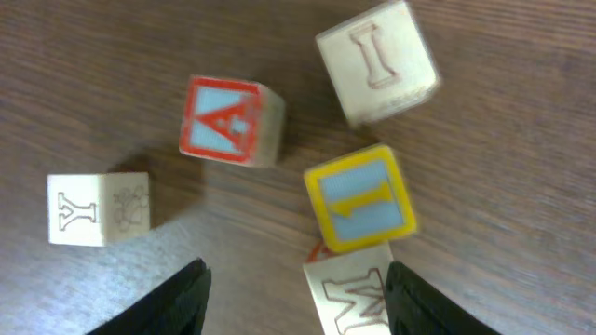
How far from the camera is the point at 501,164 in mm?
117

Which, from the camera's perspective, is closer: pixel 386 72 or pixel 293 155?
pixel 386 72

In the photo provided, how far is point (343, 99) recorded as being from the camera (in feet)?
0.33

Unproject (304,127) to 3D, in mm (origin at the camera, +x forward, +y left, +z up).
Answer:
(135, -4, 17)

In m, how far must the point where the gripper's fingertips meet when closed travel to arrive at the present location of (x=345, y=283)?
0.02

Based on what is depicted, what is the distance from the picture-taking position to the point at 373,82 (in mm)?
98

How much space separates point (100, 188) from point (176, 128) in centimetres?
4.4

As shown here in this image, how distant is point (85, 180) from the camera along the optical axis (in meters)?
0.13

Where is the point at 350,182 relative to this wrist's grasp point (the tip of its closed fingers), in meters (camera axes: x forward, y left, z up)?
(0.005, -0.018, 0.030)

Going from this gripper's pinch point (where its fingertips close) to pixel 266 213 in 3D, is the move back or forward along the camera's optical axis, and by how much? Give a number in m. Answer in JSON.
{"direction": "forward", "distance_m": 0.045}

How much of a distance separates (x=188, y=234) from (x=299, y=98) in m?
0.09

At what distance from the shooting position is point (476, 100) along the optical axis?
11.9 centimetres

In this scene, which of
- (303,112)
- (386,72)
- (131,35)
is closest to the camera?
(386,72)

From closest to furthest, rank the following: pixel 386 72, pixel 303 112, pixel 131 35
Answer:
pixel 386 72 < pixel 303 112 < pixel 131 35

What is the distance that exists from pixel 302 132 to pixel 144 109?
8.4 centimetres

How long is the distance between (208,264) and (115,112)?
0.09m

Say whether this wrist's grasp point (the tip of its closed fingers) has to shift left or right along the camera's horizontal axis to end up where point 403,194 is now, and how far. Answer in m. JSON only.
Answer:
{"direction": "right", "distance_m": 0.035}

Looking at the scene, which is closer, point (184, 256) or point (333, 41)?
point (333, 41)

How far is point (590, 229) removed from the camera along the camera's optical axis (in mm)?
111

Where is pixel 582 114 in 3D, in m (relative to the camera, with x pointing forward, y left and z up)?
(0.111, -0.106, 0.019)

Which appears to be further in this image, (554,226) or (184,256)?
(184,256)

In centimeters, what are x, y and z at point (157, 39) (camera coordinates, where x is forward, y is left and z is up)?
(15.3, 7.0, 6.5)

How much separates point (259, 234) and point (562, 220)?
12.1 cm

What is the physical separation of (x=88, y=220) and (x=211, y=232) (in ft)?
0.17

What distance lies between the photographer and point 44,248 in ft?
0.56

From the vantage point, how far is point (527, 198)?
11.5 centimetres

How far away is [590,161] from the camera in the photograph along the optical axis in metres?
0.11
